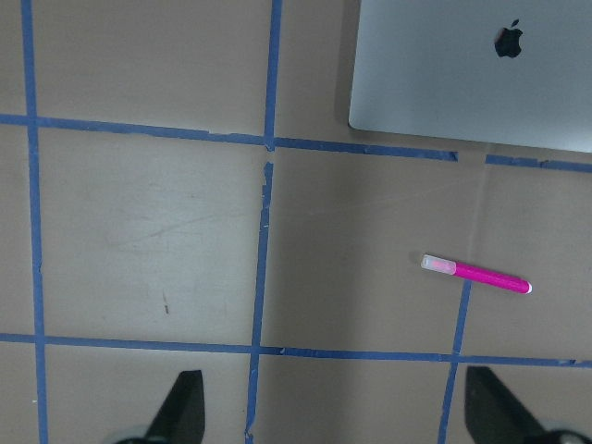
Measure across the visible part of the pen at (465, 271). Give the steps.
Real size ≈ 13.6 cm
Edge pixels: (422, 260), (531, 288)
Size in the image = √((531 − 422)² + (288 − 260)²) = 113 px
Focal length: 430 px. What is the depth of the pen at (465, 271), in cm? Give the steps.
Depth = focal length × real size / size in the image = 430 × 13.6 / 113 = 51.8 cm
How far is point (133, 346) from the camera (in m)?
0.492
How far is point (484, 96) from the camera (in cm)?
45.0
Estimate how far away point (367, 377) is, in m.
0.520
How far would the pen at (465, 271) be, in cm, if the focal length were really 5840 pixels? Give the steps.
Depth = focal length × real size / size in the image = 5840 × 13.6 / 113 = 702.9 cm
